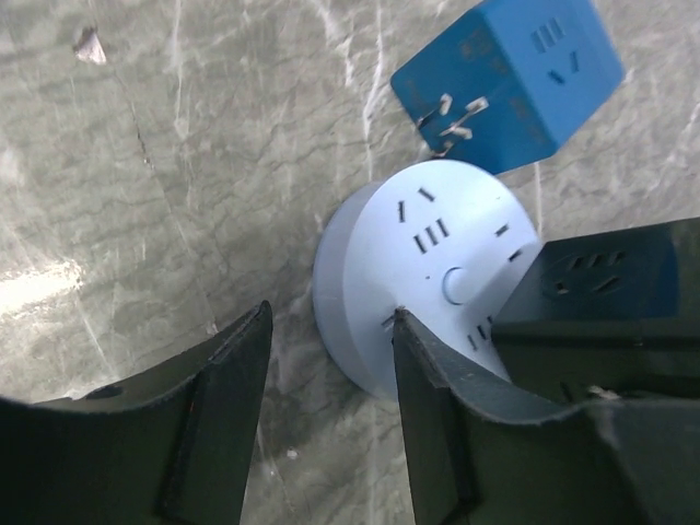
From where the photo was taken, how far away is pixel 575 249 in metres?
0.152

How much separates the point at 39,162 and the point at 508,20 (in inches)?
6.36

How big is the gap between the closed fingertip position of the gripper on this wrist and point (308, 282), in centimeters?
2.6

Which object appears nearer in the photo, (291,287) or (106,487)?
(106,487)

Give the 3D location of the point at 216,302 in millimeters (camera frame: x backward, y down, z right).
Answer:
(-155, 13, -48)

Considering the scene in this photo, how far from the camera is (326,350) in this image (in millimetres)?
173

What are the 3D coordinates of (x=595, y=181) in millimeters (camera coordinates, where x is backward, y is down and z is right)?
(-256, -51, 149)

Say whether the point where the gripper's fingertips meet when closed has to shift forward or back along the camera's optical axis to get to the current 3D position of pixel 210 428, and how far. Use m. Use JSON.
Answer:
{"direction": "back", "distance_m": 0.064}

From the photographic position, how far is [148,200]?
14.7 cm

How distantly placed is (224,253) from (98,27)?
0.086 meters

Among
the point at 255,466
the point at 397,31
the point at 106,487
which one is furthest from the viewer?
the point at 397,31

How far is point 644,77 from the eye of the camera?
28.7 centimetres

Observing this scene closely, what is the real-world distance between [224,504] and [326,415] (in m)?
0.077

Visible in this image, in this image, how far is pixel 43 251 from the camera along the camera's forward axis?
0.435 ft

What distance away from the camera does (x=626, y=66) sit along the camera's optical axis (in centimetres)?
27.8

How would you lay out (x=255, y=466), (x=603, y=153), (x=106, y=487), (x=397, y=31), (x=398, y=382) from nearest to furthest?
(x=106, y=487) < (x=398, y=382) < (x=255, y=466) < (x=397, y=31) < (x=603, y=153)

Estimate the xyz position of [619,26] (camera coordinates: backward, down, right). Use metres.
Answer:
(-0.277, -0.156, 0.178)

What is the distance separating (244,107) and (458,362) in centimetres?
12.5

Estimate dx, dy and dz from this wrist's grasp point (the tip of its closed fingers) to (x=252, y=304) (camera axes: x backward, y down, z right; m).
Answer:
(-0.011, -0.003, -0.030)

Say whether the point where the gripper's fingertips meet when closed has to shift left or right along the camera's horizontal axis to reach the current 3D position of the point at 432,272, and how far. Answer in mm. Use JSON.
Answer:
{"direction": "right", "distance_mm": 38}

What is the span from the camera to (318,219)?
174 millimetres

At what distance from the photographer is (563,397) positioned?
12.8 cm

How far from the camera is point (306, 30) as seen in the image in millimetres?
177

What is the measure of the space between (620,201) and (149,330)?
274mm

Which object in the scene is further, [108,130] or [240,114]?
[240,114]

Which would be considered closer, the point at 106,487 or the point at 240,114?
the point at 106,487

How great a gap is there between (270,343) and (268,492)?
59 millimetres
